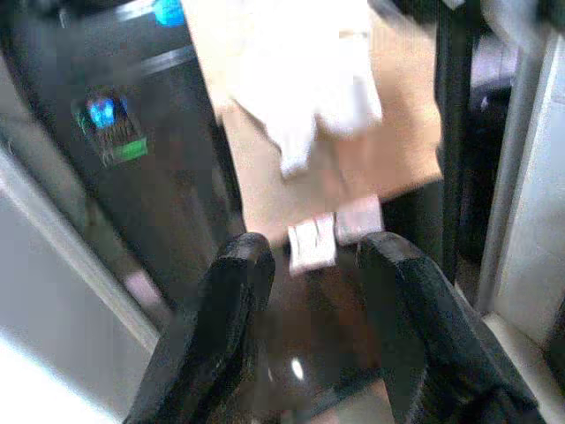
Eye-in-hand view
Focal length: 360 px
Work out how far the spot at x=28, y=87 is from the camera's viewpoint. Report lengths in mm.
327 millimetres
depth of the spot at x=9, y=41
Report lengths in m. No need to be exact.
0.31 metres
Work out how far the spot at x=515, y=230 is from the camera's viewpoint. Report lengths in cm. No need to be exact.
71 centimetres
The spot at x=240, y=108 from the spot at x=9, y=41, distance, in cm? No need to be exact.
21 centimetres
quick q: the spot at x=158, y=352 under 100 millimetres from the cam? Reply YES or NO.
YES
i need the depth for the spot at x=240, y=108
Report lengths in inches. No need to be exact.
15 inches
